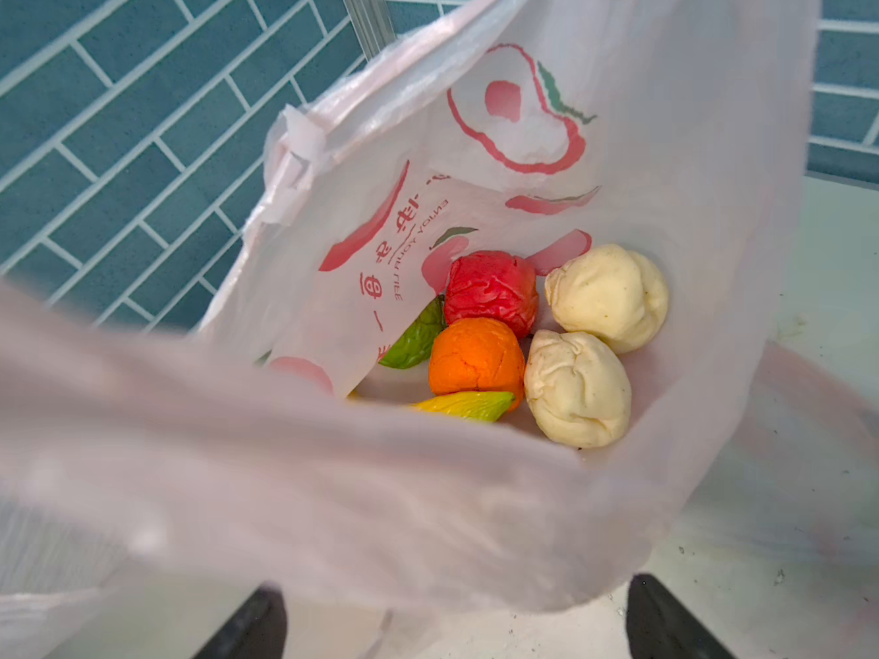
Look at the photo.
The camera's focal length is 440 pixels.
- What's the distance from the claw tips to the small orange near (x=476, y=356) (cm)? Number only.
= 18.6
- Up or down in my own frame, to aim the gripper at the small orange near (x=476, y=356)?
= down
